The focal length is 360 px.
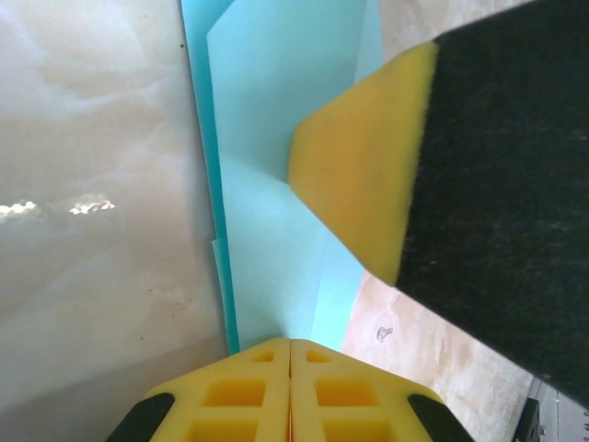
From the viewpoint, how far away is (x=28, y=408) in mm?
62

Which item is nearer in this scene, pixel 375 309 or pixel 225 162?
pixel 225 162

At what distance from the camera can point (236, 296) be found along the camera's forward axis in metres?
0.093

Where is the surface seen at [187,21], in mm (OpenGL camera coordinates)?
(-23, 45, -81)

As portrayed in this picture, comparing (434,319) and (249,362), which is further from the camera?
(434,319)

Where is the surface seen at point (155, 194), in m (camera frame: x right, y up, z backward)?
(-0.029, 0.006, -0.077)

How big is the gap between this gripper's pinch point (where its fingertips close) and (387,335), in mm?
76

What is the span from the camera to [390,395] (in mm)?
63

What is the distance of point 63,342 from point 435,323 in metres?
0.181

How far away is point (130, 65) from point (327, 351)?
73mm

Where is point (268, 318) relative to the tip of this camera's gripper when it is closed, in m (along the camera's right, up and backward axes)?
(-0.006, 0.009, -0.005)

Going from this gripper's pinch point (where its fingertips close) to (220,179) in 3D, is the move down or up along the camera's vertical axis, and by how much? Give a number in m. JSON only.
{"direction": "up", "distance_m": 0.045}

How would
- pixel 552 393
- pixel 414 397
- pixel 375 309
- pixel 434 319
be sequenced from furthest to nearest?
pixel 552 393, pixel 434 319, pixel 375 309, pixel 414 397

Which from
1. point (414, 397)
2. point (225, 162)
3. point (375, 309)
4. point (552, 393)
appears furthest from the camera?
point (552, 393)

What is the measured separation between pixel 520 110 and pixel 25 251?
0.242ft

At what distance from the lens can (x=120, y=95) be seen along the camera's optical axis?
71mm

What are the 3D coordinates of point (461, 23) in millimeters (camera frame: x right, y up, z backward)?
(103, 119, -213)

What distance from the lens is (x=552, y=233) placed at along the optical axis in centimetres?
3.6

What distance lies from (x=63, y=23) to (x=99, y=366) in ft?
0.209

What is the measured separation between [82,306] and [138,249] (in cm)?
1.5

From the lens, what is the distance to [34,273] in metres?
0.062

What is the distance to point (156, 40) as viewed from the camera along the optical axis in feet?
0.251

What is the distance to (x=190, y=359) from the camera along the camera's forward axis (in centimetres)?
8.5

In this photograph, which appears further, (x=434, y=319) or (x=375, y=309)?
(x=434, y=319)

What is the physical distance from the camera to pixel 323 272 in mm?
109

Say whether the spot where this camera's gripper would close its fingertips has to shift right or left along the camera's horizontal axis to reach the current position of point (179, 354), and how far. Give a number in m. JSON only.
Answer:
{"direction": "left", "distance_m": 0.026}
